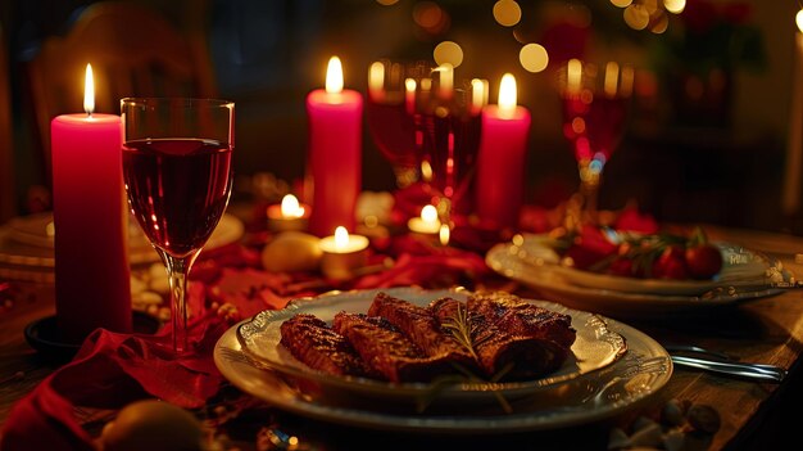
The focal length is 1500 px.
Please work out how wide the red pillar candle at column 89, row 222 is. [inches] approximately 2.0 inches
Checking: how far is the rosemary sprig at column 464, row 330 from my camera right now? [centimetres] approximately 96.2 centimetres
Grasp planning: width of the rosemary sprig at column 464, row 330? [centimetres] approximately 1.7 centimetres
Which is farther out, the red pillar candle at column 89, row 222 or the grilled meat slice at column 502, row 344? the red pillar candle
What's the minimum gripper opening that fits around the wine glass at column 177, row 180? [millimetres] approximately 71 millimetres
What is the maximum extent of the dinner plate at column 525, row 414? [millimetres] approximately 272 millimetres
